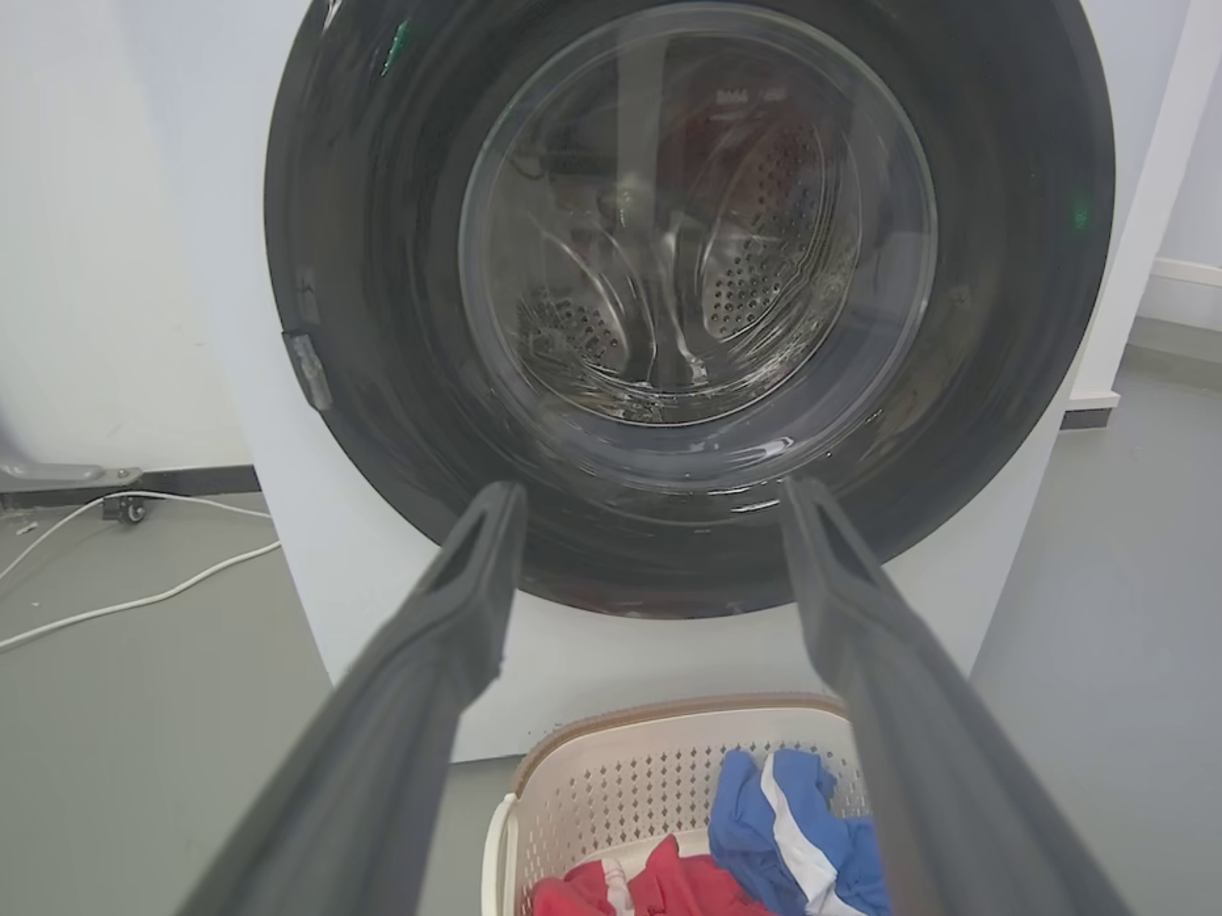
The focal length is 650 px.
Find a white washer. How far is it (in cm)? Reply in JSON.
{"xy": [596, 664], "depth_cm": 56.5}
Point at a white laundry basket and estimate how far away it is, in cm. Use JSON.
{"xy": [613, 789], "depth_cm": 53.0}
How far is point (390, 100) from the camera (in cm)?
32.0
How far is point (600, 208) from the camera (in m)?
0.411
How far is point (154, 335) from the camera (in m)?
0.911
